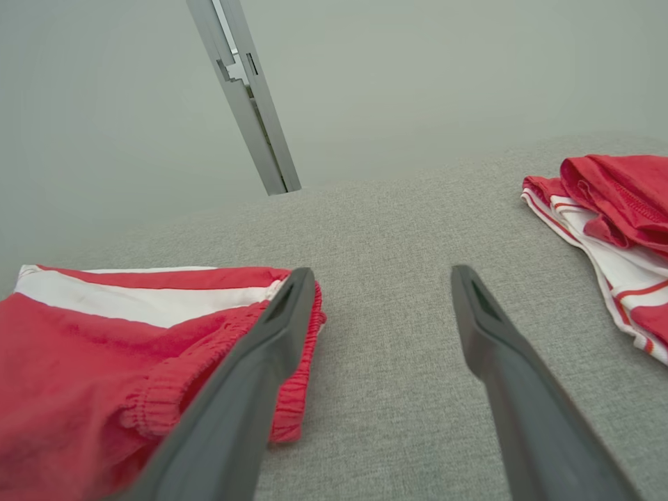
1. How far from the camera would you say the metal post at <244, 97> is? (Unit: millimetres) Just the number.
648
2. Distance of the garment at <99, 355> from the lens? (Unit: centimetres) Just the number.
21.6
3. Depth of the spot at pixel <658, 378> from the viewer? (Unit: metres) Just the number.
0.146
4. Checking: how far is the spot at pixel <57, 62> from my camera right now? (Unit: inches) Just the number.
24.6
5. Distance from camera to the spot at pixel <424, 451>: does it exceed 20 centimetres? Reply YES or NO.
NO
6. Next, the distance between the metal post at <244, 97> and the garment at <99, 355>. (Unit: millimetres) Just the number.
553
